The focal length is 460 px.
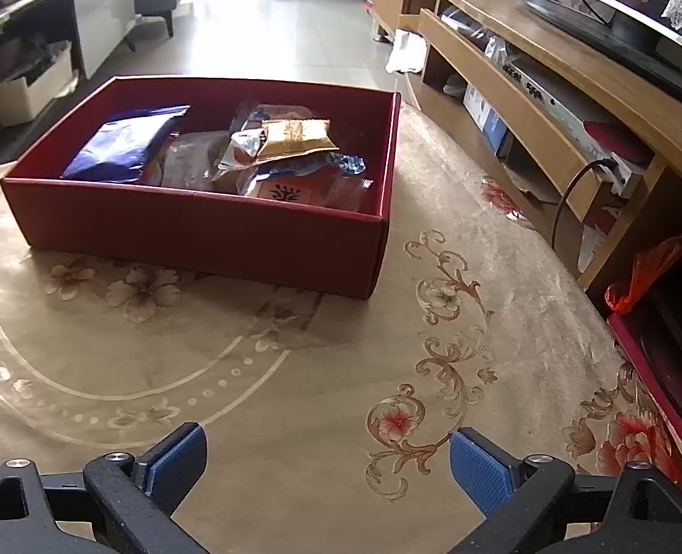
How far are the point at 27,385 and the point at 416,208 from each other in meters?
0.320

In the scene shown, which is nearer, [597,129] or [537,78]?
[597,129]

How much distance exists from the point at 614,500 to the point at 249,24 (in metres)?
2.035

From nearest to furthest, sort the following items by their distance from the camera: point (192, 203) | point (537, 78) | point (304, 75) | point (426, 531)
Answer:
point (426, 531)
point (192, 203)
point (537, 78)
point (304, 75)

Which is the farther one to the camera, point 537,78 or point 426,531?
point 537,78

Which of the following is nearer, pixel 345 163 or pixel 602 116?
pixel 345 163

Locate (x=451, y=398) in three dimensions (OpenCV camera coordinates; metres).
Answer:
(0.066, 0.071, 0.261)

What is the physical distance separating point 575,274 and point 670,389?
0.750 ft

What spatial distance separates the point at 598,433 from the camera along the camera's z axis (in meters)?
0.250

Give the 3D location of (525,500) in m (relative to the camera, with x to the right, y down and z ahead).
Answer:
(0.034, 0.039, 0.070)

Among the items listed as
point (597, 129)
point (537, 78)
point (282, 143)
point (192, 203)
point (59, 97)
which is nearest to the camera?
point (192, 203)

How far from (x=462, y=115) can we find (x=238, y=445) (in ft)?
2.771

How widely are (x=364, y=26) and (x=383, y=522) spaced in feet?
6.606

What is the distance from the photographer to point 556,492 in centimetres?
7.2

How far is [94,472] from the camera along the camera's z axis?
76mm

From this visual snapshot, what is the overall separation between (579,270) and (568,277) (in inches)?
11.45

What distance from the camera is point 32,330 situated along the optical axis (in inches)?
10.30

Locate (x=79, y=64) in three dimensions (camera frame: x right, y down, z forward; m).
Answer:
(-0.657, -0.567, 0.948)

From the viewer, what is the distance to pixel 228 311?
288 mm

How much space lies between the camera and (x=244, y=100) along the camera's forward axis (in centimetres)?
38.9

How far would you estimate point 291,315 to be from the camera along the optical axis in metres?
0.291

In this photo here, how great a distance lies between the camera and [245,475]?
0.718 feet

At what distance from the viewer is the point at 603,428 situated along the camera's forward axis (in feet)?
0.831
